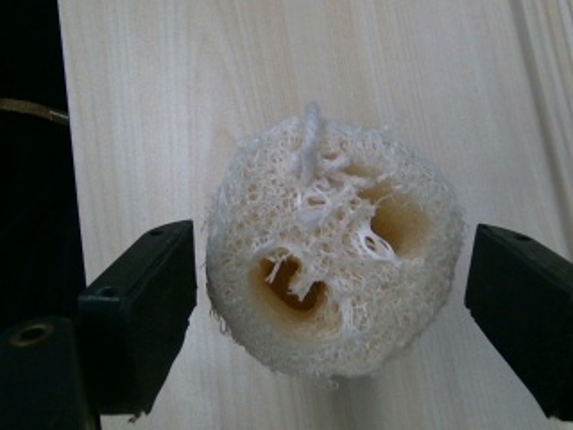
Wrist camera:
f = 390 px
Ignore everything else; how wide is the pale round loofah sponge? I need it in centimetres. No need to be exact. Maybe 6 cm.
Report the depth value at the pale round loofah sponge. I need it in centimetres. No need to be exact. 9 cm from the camera.
